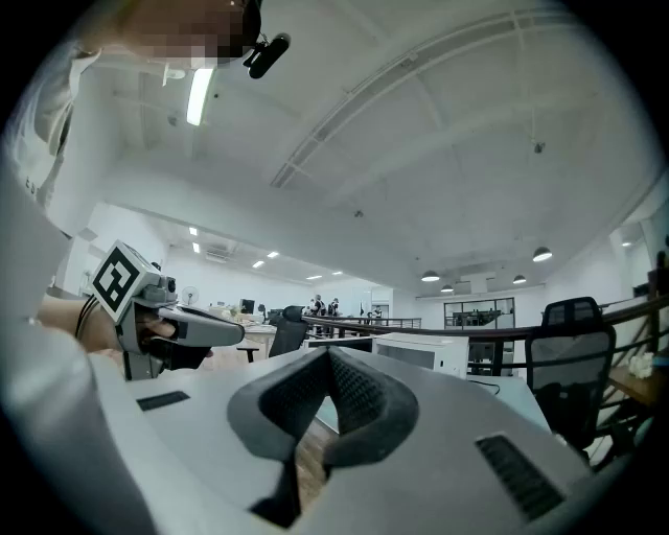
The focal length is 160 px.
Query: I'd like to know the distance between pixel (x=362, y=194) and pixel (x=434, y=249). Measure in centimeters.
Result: 333.4 centimeters
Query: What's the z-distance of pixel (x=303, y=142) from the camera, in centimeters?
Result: 193.6 centimeters
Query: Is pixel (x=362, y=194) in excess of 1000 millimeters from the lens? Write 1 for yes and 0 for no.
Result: 1
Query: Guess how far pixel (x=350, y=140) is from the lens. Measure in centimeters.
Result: 207.8 centimeters
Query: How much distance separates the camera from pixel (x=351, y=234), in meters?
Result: 4.009 meters
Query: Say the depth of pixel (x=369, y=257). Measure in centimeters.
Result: 450.1 centimeters
